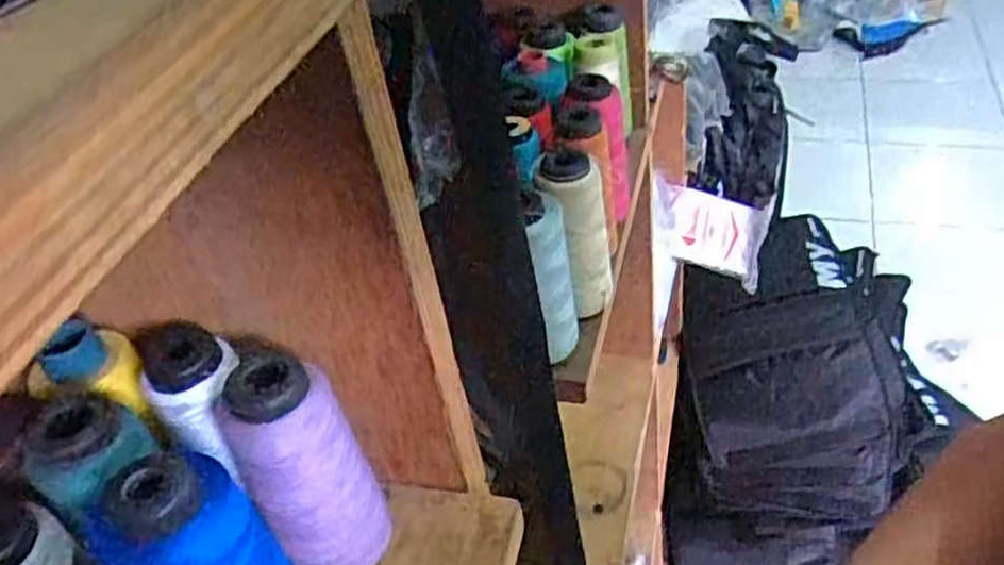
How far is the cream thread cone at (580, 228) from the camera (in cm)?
52.8
